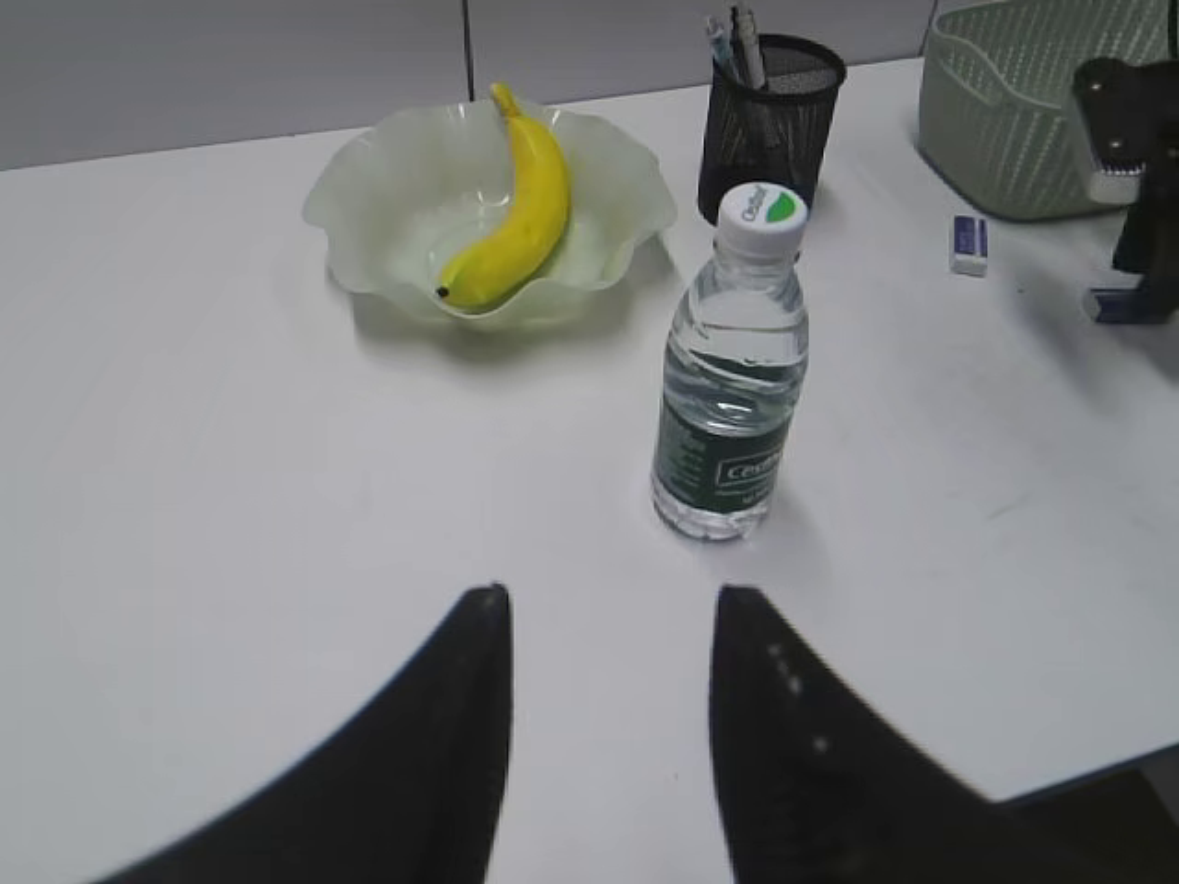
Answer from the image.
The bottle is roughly 0.056 metres across.
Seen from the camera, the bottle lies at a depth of 0.363 metres.
